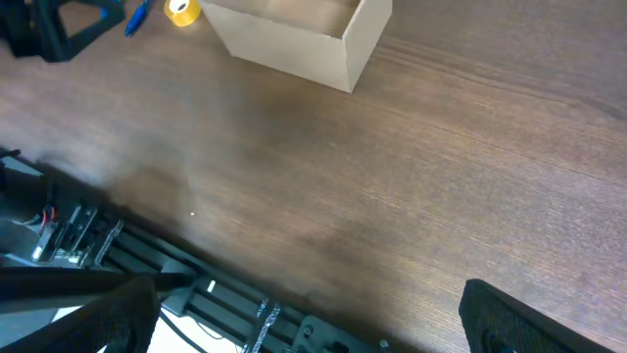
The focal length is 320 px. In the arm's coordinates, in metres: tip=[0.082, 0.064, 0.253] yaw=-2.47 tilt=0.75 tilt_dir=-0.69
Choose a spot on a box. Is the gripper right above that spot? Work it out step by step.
Box: pixel (310, 38)
Where the gripper would land: (359, 278)
Error right in the image ≈ -0.038 m
Error up in the image ≈ 0.243 m
Image right, in the arm's axes = (cos(yaw), sin(yaw)) = (cos(-2.47), sin(-2.47)) = (-0.783, -0.622)
Image up, in the arm's axes = (-sin(yaw), cos(yaw)) = (0.622, -0.783)
Move = error right × image right + error up × image up = -0.038 × (-0.783, -0.622) + 0.243 × (0.622, -0.783) = (0.181, -0.167) m
Target = tip + move = (0.082, 0.064) + (0.181, -0.167) = (0.263, -0.103) m
Distance to move = √(0.181² + (-0.167)²) = 0.246 m
Lined up (within 0.02 m)? 0.246 ≥ 0.02, so no
